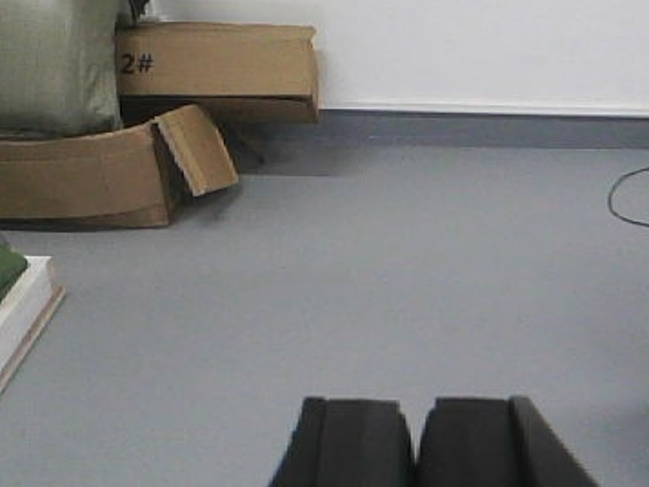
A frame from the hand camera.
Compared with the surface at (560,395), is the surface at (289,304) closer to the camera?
No.
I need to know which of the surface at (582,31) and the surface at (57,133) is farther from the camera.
surface at (582,31)
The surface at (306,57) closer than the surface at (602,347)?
No.
